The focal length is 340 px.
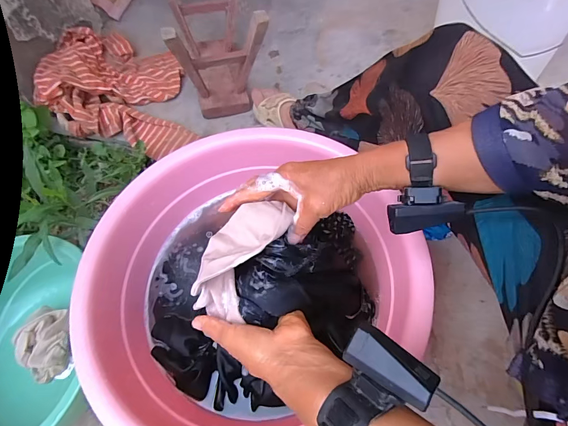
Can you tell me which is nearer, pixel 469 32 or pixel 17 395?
pixel 469 32

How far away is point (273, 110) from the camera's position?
76.5 cm

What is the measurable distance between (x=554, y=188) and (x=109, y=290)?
558 millimetres

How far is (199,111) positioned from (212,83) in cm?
7.5

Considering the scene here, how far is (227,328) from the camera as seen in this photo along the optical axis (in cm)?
34.1

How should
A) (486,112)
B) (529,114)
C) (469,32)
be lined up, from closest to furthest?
(529,114) → (486,112) → (469,32)

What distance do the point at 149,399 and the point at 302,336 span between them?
0.259 metres

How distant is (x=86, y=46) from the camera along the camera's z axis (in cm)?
83.8

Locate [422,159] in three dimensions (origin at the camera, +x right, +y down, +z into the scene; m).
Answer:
(0.136, -0.052, 0.330)

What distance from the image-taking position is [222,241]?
384 millimetres

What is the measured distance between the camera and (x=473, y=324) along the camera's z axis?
567 mm

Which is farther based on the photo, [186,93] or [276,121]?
[186,93]

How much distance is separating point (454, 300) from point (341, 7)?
886 millimetres

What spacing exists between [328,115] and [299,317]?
0.385 meters

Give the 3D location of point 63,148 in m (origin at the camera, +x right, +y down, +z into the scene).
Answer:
(-0.542, -0.158, 0.829)

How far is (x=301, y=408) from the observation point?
28.3cm

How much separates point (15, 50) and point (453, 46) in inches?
34.73

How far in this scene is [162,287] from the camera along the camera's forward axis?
0.583 metres

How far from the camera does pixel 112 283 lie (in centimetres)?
51.4

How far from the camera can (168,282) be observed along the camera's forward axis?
23.09 inches

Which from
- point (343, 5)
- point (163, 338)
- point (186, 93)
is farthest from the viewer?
point (343, 5)

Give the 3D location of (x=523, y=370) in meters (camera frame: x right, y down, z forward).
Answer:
(0.218, 0.143, 0.307)

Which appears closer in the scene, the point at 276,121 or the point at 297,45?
the point at 276,121
